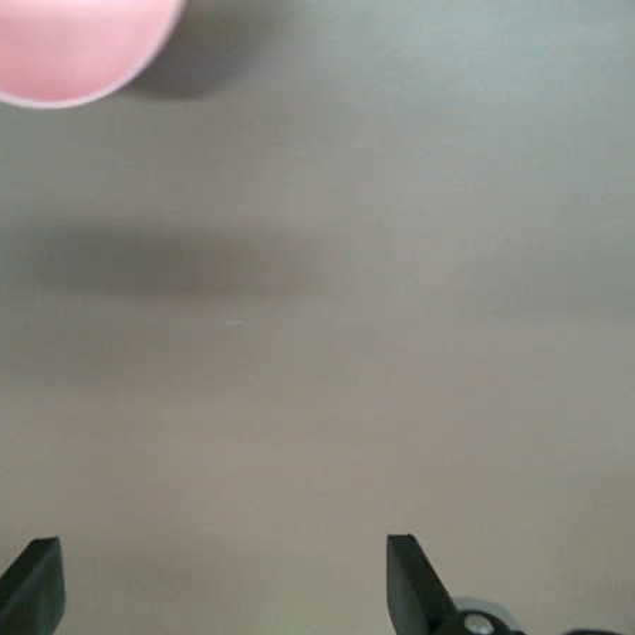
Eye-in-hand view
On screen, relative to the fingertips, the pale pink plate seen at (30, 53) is higher.
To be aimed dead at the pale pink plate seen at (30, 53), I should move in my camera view up.
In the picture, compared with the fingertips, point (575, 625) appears lower.
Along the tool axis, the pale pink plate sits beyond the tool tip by 12.1 centimeters.
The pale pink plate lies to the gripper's left.
